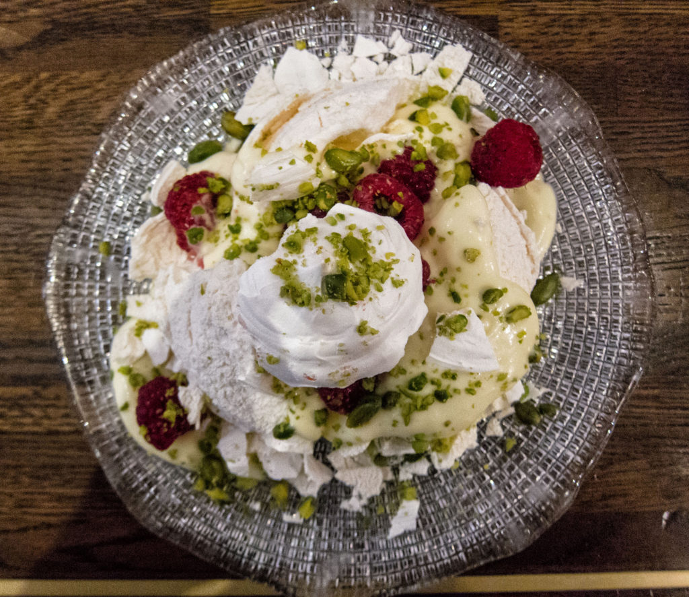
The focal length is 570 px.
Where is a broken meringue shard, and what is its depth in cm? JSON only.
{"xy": [314, 126], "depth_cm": 16.1}
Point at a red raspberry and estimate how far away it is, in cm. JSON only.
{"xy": [188, 203], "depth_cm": 17.2}
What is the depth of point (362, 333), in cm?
13.4
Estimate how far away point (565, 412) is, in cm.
17.9
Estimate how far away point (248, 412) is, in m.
0.160
